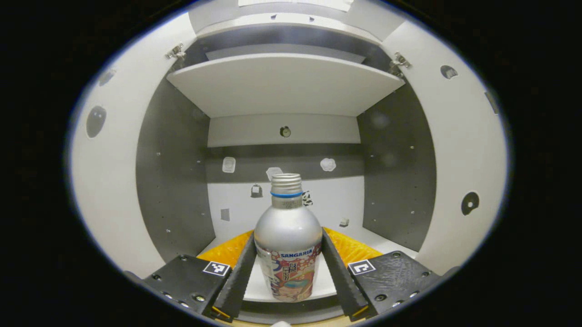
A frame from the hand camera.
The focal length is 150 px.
[INFO] the upright bottle at (288, 236) camera distance: 9.5 centimetres
[INFO] depth of the spot at pixel (361, 200): 42.3 centimetres
[INFO] depth to the spot at pixel (229, 144): 39.0 centimetres
[INFO] the upright bottle at (288, 236) to the spot at pixel (266, 63) straight line: 27.5 centimetres
